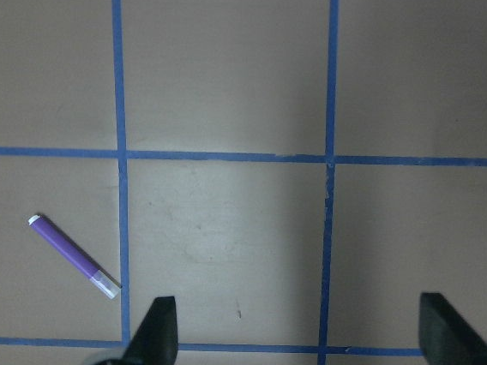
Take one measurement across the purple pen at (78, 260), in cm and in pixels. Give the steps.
True size ~ 13.4 cm
Edge pixels: (32, 217), (116, 294)
Size in pixels = sqrt((116 - 32)**2 + (294 - 217)**2) = 114 px
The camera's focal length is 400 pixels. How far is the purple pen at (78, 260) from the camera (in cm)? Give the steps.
Distance = focal length * true size / size in pixels = 400 * 13.4 / 114 = 47.0 cm
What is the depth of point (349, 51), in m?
0.446
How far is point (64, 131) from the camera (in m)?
0.456
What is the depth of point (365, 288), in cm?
48.4
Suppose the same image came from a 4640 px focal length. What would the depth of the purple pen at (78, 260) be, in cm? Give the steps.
Distance = focal length * true size / size in pixels = 4640 * 13.4 / 114 = 545.4 cm
